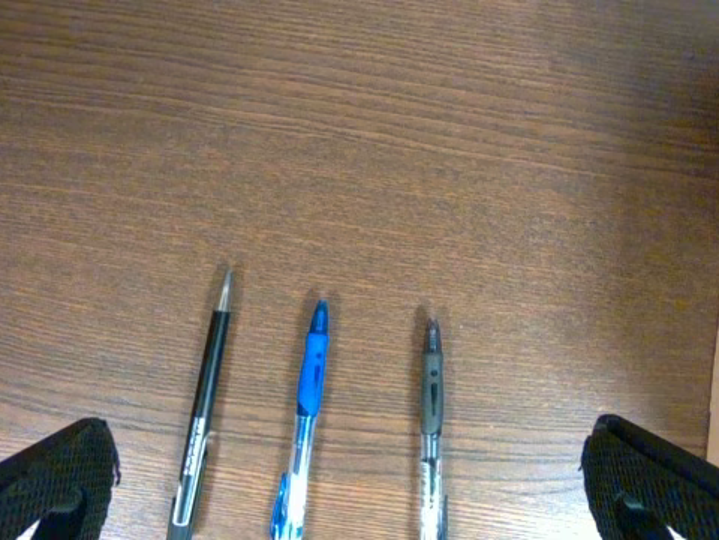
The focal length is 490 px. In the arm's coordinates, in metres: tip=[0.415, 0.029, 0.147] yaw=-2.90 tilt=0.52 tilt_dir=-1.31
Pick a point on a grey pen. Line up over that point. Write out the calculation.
Grey pen: at (184, 504)
Where the gripper would land: (360, 354)
Offset right in the image: about -0.087 m
Offset up in the image: about -0.073 m
Image right, in the arm's axes = (cos(yaw), sin(yaw)) = (cos(-2.90), sin(-2.90)) = (-0.971, -0.239)
Image up, in the arm's axes = (-sin(yaw), cos(yaw)) = (0.239, -0.971)
Move = offset right * image right + offset up * image up = -0.087 * (-0.971, -0.239) + (-0.073) * (0.239, -0.971) = (0.067, 0.092) m
Goal = tip + move = (0.415, 0.029) + (0.067, 0.092) = (0.482, 0.121) m
Distance to move = sqrt(0.067^2 + 0.092^2) = 0.114 m
Lined up before the move (within 0.02 m)? 0.114 >= 0.02, so no
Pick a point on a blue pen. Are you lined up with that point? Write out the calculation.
Blue pen: at (291, 497)
Where the gripper would land: (360, 354)
Offset right in the image: about -0.035 m
Offset up in the image: about -0.070 m
Image right, in the arm's axes = (cos(yaw), sin(yaw)) = (cos(-2.90), sin(-2.90)) = (-0.971, -0.239)
Image up, in the arm's axes = (-sin(yaw), cos(yaw)) = (0.239, -0.971)
Move = offset right * image right + offset up * image up = -0.035 * (-0.971, -0.239) + (-0.070) * (0.239, -0.971) = (0.017, 0.076) m
Goal = tip + move = (0.415, 0.029) + (0.017, 0.076) = (0.432, 0.105) m
Distance to move = sqrt(0.017^2 + 0.076^2) = 0.078 m
Lined up (within 0.02 m)? 0.078 >= 0.02, so no
